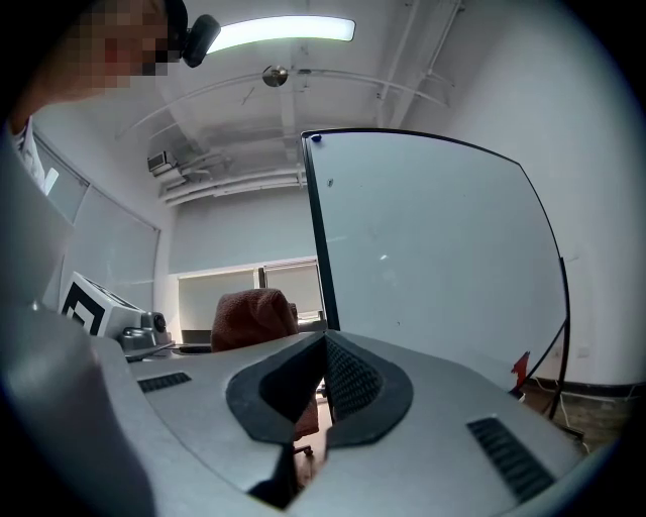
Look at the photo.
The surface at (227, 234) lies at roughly 6.0 ft from the camera.
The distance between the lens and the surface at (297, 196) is 6.7 ft.
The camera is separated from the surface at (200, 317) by 5.4 ft.
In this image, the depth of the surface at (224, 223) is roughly 6.0 ft.
